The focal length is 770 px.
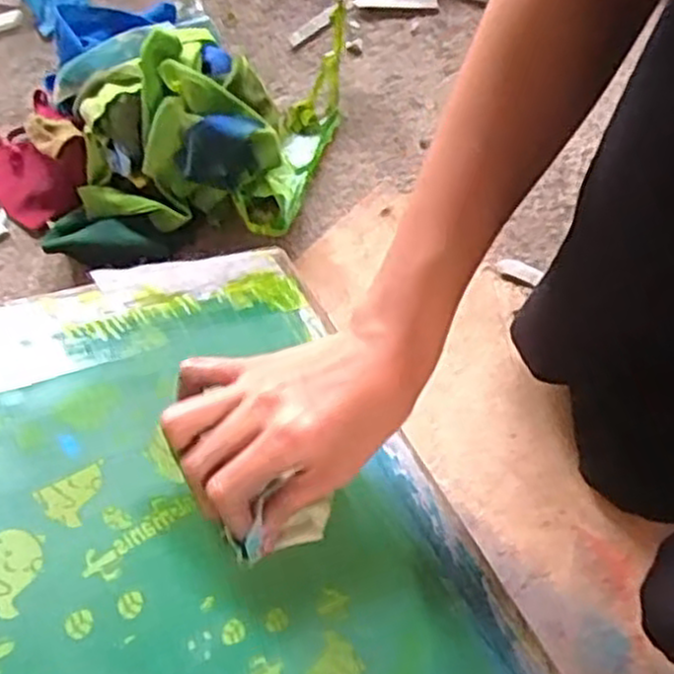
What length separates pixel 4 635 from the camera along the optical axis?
0.982ft

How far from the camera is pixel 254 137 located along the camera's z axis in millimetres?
520

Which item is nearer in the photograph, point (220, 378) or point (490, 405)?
point (220, 378)

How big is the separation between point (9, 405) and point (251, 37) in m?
0.367

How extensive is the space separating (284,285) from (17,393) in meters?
0.172

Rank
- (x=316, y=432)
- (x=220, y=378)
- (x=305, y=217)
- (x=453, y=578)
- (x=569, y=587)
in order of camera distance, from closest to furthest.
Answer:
(x=316, y=432) < (x=220, y=378) < (x=453, y=578) < (x=569, y=587) < (x=305, y=217)

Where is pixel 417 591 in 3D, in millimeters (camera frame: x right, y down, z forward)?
(42, 130, 388)

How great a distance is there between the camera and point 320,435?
332 millimetres

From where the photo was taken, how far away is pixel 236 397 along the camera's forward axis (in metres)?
0.348

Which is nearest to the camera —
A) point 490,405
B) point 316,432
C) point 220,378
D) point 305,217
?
point 316,432

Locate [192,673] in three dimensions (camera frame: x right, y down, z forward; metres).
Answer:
(-0.060, 0.141, 0.321)

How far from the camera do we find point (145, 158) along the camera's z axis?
0.518m

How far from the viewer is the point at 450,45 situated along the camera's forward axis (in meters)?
0.592

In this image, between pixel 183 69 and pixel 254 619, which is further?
pixel 183 69

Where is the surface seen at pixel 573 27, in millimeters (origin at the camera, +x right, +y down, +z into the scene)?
(100, -131, 323)

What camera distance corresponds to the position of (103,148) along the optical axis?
20.66 inches

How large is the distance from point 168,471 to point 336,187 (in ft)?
0.864

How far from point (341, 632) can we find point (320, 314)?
0.193m

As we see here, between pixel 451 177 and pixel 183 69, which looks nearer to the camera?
pixel 451 177

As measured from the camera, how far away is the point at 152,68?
1.648ft

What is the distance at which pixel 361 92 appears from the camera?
1.904 ft

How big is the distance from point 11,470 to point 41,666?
8.4cm

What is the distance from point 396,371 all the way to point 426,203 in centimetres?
7.7
